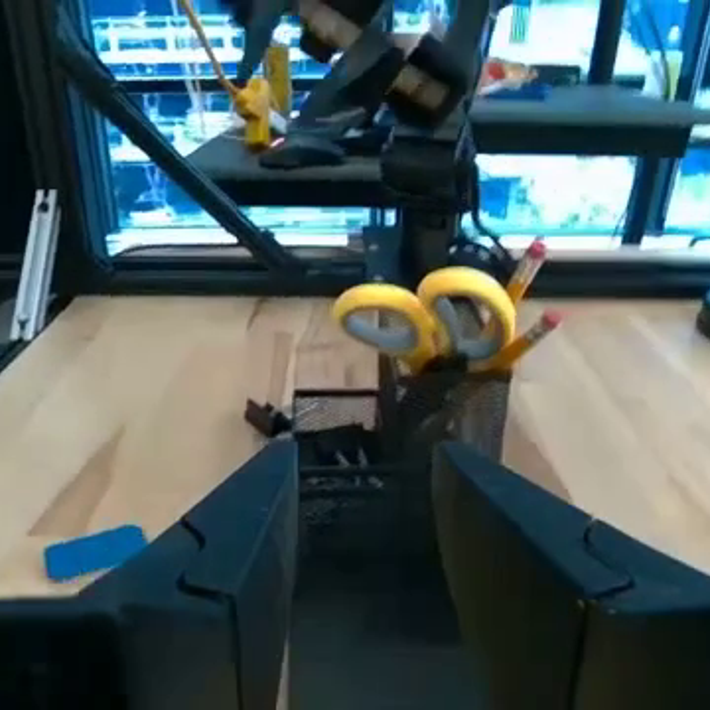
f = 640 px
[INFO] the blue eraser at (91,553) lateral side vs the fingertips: left
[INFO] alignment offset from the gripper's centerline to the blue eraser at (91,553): left: 12.3 centimetres, down: 15.2 centimetres
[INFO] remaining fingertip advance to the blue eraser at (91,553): 17.2 centimetres
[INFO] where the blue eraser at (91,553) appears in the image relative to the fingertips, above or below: below
